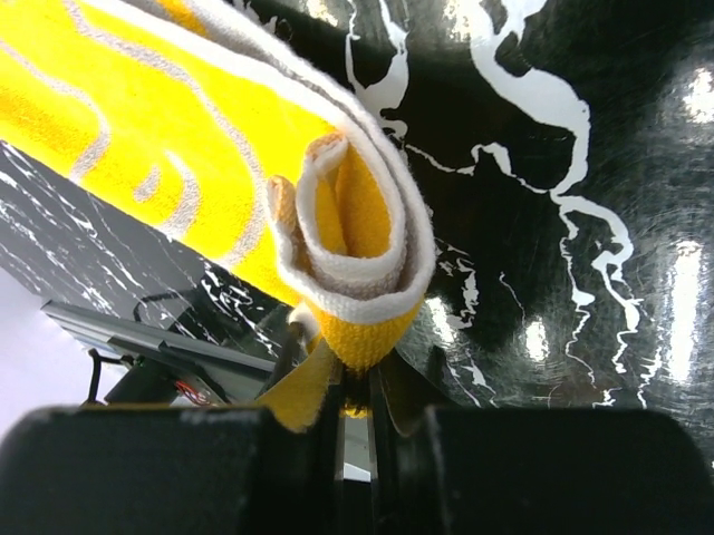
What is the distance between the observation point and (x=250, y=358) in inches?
14.09

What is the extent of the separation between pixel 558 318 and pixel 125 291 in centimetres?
36.8

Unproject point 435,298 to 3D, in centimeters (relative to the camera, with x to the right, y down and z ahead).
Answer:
(3.1, 1.1, 18.4)

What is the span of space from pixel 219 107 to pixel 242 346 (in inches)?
8.93

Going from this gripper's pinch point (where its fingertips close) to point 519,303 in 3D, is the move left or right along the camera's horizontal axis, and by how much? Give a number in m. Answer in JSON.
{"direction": "right", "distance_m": 0.061}

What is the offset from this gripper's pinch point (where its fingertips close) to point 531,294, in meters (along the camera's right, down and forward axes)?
(0.063, -0.011, 0.007)

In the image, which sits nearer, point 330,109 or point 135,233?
point 330,109

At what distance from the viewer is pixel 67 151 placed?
0.213 metres

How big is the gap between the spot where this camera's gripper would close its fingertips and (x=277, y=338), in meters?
0.161

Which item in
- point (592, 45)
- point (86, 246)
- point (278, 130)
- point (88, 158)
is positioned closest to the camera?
point (592, 45)

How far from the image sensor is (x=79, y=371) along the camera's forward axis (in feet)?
2.395

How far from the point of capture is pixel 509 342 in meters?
0.182

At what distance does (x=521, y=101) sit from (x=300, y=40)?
66 mm

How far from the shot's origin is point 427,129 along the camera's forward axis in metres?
0.129

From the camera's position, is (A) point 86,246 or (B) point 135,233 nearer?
(B) point 135,233

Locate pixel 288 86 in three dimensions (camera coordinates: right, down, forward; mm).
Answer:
(-22, -55, 129)

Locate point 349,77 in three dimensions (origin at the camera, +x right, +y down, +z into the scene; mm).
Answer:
(-3, -58, 128)

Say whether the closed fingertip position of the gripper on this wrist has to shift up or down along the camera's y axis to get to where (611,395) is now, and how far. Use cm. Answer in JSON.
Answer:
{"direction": "down", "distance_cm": 3.0}

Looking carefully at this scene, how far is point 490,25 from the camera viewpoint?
0.101 meters

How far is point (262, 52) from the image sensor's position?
0.130 meters

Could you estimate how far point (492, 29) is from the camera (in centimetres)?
10.1

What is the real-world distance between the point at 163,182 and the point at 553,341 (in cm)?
18.2

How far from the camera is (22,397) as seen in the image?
668 millimetres

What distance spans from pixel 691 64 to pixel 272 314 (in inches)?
9.16

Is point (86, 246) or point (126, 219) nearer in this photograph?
point (126, 219)

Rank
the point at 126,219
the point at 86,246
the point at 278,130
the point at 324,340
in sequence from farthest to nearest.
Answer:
the point at 86,246
the point at 126,219
the point at 278,130
the point at 324,340

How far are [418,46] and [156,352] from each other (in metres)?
0.457
